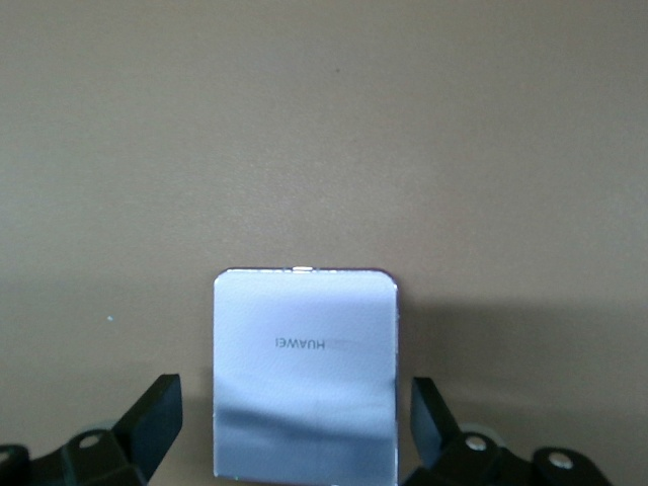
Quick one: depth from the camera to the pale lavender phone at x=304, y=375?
~15.1 cm
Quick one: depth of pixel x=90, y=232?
~18.1 cm
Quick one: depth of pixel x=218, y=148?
~17.6 cm
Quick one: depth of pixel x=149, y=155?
~18.0 cm
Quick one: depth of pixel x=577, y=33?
~16.0 cm
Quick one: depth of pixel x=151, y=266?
~17.7 cm
